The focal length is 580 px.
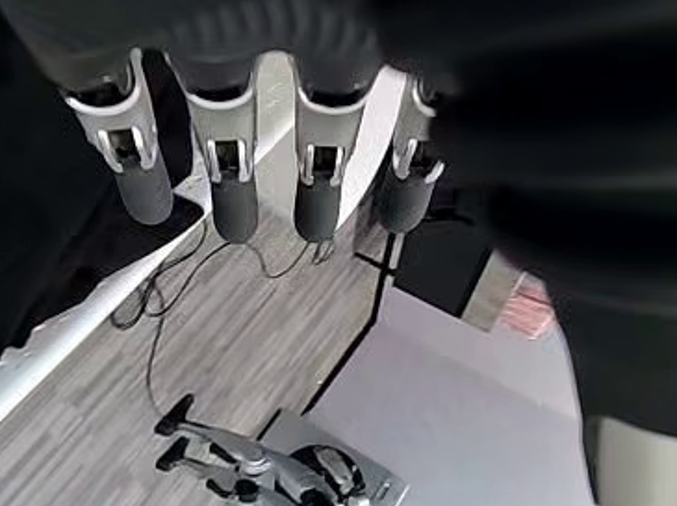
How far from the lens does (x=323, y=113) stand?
153 millimetres

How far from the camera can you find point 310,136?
0.162 metres

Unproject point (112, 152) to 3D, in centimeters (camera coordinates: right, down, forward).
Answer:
(-6.3, -2.7, 16.6)

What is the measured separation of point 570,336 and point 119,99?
0.117 m

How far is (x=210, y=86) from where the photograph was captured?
0.148m

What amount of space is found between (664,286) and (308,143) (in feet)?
0.338

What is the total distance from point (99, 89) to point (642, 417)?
0.138 metres

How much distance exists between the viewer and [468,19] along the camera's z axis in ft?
0.267

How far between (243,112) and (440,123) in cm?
7.6

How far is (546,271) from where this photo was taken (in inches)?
3.93

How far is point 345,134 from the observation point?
16.2 cm

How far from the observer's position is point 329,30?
0.341 ft

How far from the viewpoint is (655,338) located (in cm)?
9.8

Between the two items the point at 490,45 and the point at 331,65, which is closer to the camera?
the point at 490,45

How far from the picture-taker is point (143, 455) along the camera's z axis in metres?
1.255

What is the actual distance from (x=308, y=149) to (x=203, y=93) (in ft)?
0.105

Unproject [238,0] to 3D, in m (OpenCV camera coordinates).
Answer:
(-0.016, -0.039, 0.099)

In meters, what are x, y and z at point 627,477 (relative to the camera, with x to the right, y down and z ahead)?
(0.068, 0.052, 0.131)

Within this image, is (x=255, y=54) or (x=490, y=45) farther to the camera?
(x=255, y=54)
